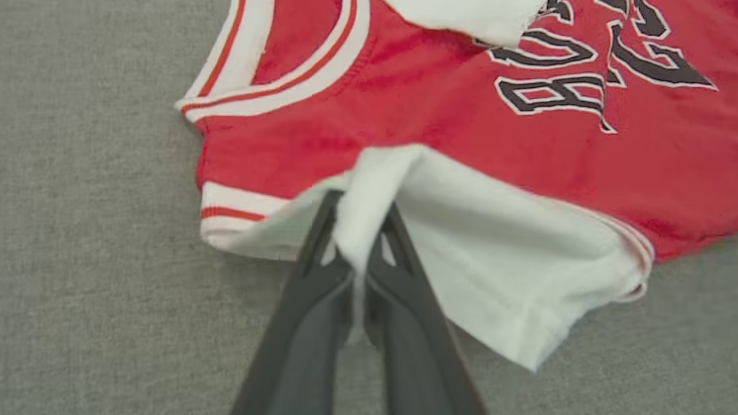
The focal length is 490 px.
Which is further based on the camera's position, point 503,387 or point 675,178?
point 675,178

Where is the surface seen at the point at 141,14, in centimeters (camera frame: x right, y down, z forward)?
(-11.3, -9.6, 22.8)

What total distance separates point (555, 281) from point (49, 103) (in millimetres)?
211

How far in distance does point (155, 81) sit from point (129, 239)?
7.7 centimetres

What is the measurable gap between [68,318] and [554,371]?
180mm

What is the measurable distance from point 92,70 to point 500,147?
0.614ft

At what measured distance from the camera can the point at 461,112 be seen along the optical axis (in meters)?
0.223

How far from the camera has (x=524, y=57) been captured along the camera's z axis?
0.249m

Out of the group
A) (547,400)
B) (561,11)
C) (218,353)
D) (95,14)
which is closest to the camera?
(218,353)

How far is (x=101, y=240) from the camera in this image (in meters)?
0.174

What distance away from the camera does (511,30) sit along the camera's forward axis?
0.831ft

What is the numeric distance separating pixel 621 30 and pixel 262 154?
239mm

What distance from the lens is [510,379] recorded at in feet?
0.620

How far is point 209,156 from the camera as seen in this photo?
18.0cm

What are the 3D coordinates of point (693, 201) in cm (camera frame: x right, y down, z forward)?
(15.4, -0.3, 23.5)

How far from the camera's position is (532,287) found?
0.160 meters

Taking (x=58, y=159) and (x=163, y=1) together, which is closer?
(x=58, y=159)

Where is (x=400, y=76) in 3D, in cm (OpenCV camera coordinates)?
(1.6, -6.4, 23.4)

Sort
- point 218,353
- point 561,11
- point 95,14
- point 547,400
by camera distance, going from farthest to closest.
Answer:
1. point 561,11
2. point 95,14
3. point 547,400
4. point 218,353

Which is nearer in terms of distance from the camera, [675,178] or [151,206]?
[151,206]

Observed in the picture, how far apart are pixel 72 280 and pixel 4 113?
83 mm

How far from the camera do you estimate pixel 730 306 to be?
227 mm

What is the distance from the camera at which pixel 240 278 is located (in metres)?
0.180
